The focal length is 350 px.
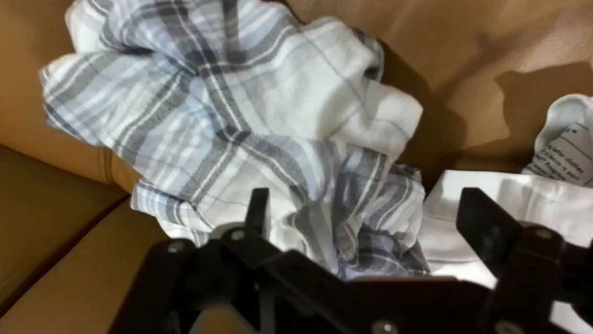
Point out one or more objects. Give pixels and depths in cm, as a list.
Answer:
- plaid shirt [260,114]: 18.1 cm

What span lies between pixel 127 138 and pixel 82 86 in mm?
44

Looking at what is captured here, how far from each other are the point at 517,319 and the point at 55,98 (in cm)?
24.8

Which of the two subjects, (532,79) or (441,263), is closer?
(532,79)

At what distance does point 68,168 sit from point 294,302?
51.2 cm

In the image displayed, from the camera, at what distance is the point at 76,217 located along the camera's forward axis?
1.574 ft

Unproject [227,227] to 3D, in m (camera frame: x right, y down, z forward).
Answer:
(-0.024, 0.021, 0.121)

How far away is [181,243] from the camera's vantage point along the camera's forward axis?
0.109 m

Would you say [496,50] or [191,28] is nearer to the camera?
[191,28]

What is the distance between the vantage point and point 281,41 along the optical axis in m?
0.179

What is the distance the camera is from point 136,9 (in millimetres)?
185

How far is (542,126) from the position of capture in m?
0.237

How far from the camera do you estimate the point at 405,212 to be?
213 mm

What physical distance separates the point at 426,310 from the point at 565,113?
197 millimetres

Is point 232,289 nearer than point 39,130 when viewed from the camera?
Yes

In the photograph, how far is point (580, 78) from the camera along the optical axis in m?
0.222

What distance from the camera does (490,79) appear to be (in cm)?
23.7

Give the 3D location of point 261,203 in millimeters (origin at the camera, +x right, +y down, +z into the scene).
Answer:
(-14, 15, 141)
